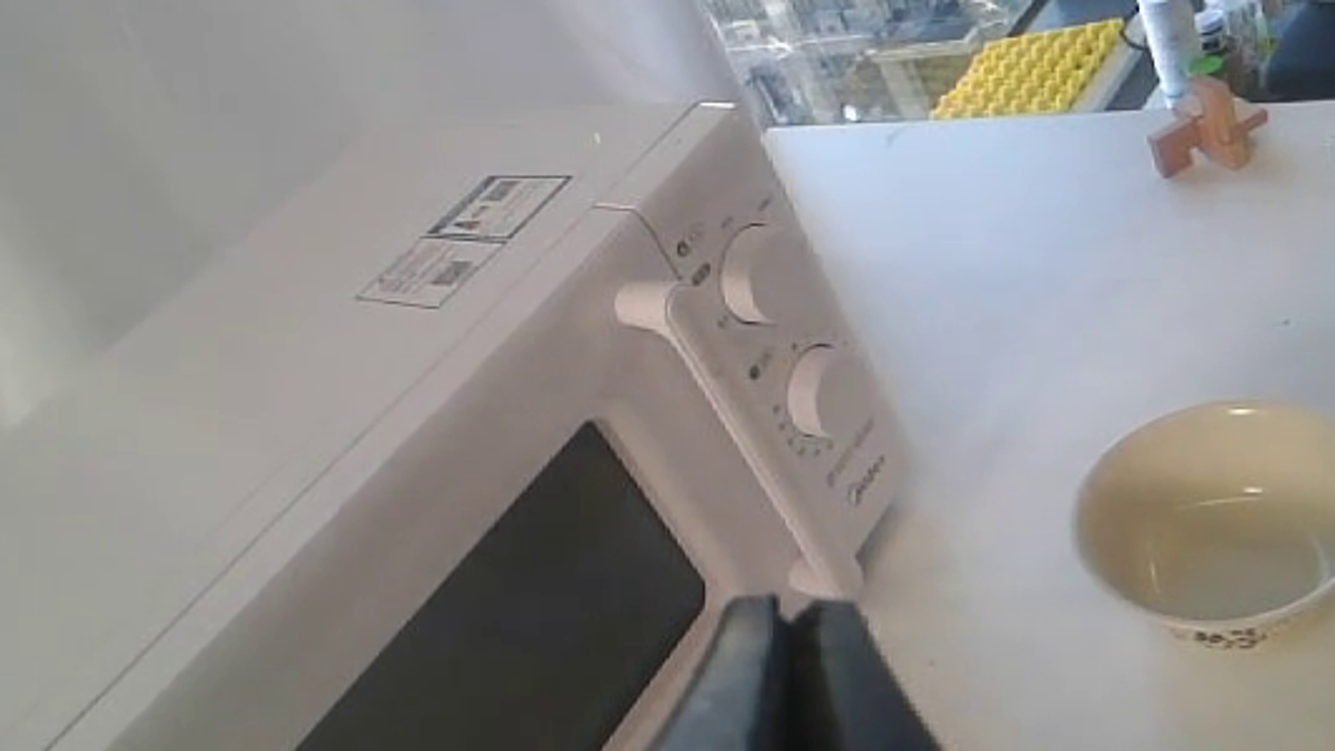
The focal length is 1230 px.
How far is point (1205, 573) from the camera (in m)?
0.552
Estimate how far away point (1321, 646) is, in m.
0.510
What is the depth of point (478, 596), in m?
0.469
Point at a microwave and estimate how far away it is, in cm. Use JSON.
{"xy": [365, 558], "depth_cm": 43.2}
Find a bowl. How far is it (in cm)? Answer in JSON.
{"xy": [1228, 516], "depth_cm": 56.3}
